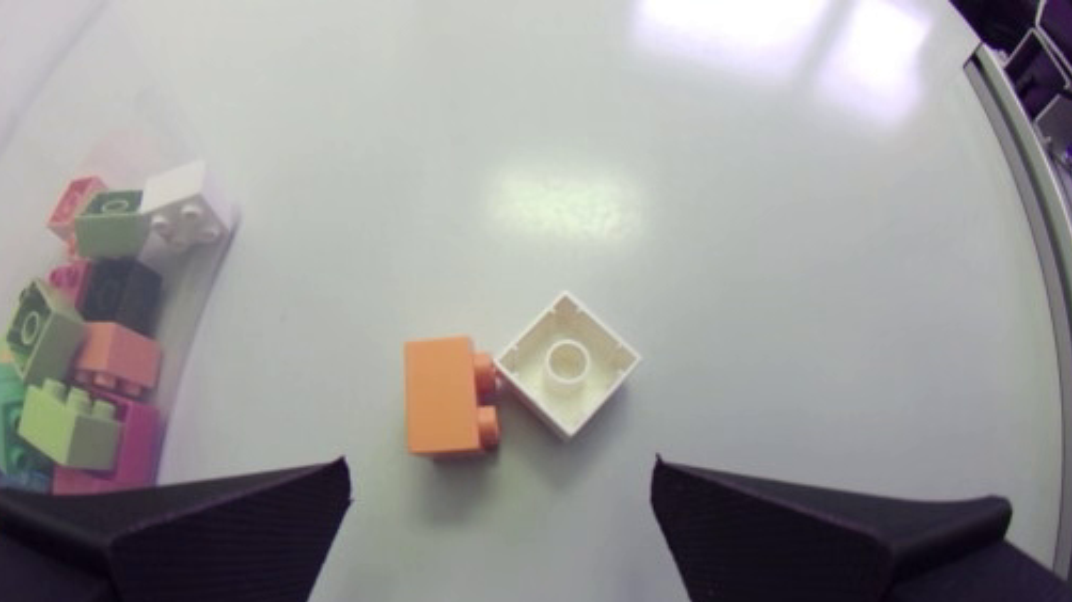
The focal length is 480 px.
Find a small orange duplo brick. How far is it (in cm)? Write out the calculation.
Pixel: (445, 400)
Edges: (450, 338), (453, 453)
Apparent size = sqrt((453 - 450)**2 + (453 - 338)**2) = 115 px
Real size ~ 3.1 cm
Depth = focal length * real size / apparent size = 480 * 3.1 / 115 = 12.9 cm
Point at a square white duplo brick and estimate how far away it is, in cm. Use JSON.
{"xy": [566, 363], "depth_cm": 14.5}
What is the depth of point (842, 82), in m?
0.198
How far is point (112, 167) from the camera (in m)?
0.211
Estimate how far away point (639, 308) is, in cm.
16.6
